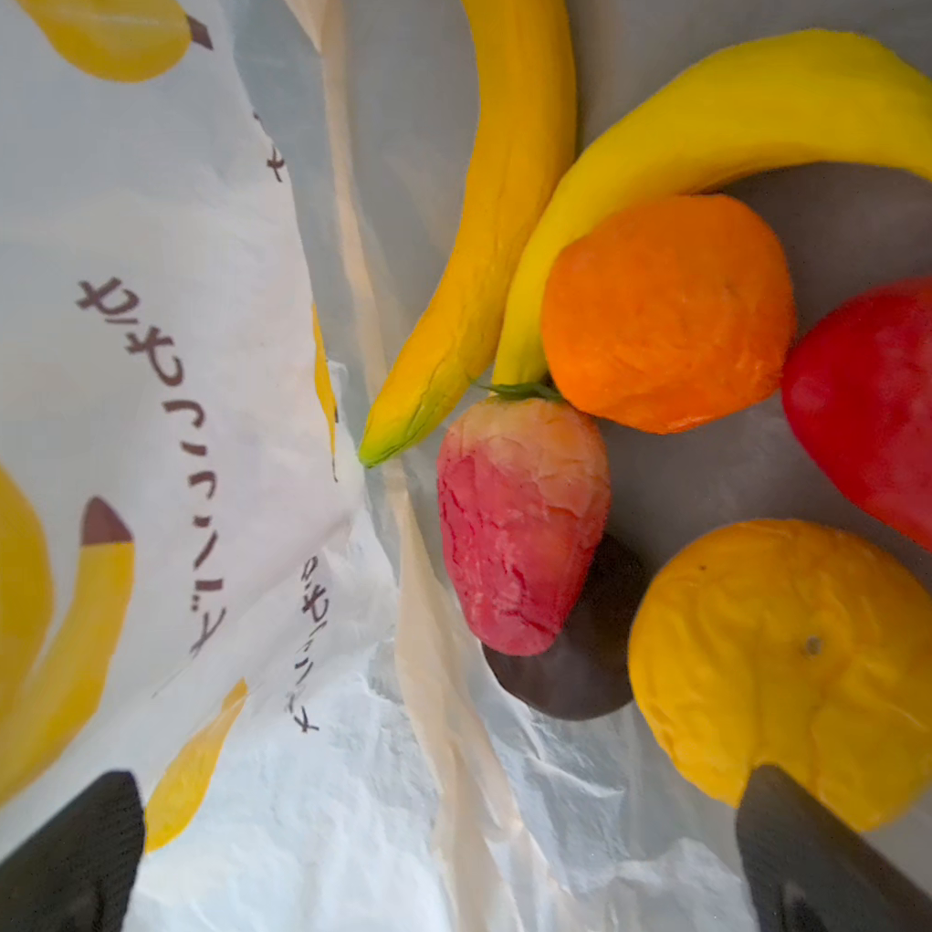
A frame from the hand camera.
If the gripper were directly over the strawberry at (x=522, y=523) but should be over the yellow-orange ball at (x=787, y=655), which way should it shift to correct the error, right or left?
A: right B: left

A

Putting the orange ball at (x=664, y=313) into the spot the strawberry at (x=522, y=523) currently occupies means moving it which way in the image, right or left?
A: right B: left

B

